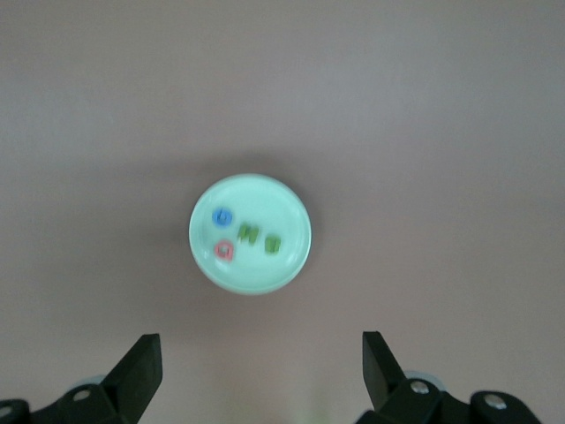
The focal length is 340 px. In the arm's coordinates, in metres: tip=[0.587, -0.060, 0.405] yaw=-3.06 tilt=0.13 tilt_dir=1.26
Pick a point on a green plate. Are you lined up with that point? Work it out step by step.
Green plate: pixel (282, 208)
Where the gripper would land: (287, 193)
Gap right in the picture ≈ -0.007 m
Gap up in the picture ≈ -0.027 m
Picture right, in the arm's axes = (cos(yaw), sin(yaw)) = (cos(-3.06), sin(-3.06)) = (-0.997, -0.082)
Picture up, in the arm's axes = (-sin(yaw), cos(yaw)) = (0.082, -0.997)
Move = gap right * picture right + gap up * picture up = -0.007 * (-0.997, -0.082) + (-0.027) * (0.082, -0.997) = (0.005, 0.027) m
Target = tip + move = (0.587, -0.060) + (0.005, 0.027) = (0.592, -0.033) m
Length of the move = sqrt(0.005^2 + 0.027^2) = 0.027 m
Lined up (within 0.02 m)? 0.027 >= 0.02, so no
